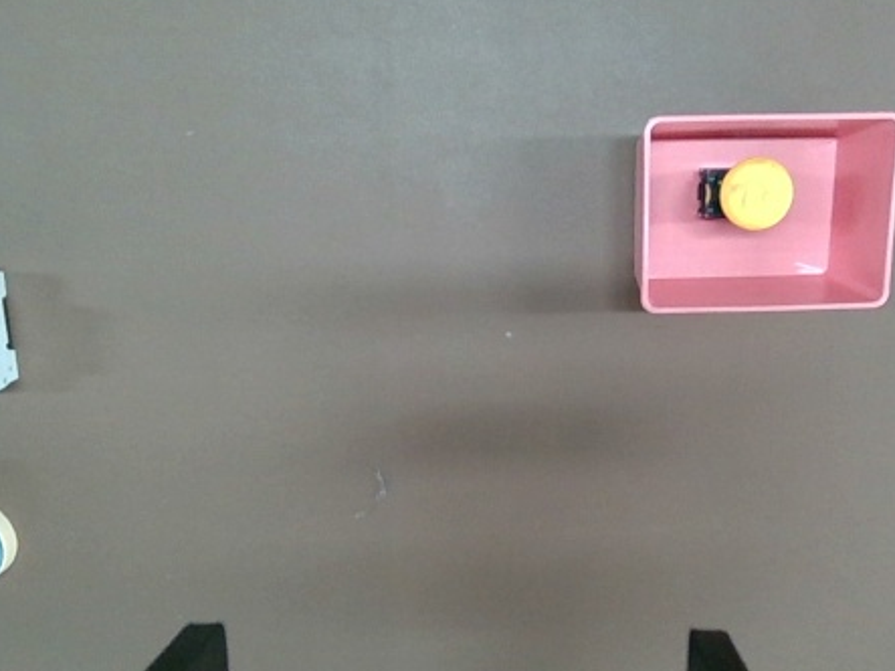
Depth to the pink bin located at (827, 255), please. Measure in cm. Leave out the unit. 51.2
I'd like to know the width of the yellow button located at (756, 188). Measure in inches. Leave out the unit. 1.5
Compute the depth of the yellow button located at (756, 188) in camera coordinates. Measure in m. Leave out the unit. 0.420
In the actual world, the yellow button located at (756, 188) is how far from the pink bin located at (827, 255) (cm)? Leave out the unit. 12.1
